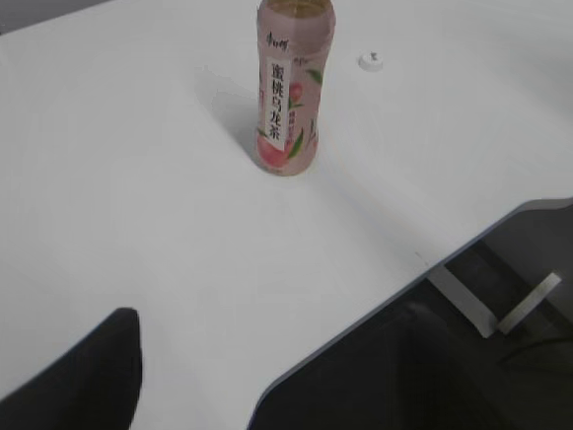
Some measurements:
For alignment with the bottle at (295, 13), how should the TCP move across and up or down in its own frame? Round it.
Aligning the claw with the bottle at (295, 13) in the tool frame takes 2 cm to the right and 7 cm up.
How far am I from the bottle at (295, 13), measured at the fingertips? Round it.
The bottle at (295, 13) lies roughly 29 cm from the fingertips.
